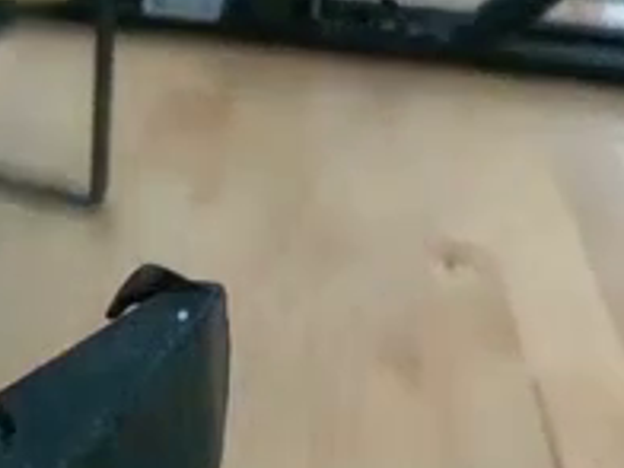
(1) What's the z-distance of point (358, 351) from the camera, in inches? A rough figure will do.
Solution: 18 inches.
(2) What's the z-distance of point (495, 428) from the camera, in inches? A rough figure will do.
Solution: 16 inches.
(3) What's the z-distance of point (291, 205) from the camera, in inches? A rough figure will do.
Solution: 21 inches.
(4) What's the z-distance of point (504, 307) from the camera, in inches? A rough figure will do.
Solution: 19 inches.
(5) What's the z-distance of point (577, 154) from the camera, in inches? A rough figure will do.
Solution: 24 inches.
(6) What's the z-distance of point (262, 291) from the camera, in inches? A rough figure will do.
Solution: 19 inches.
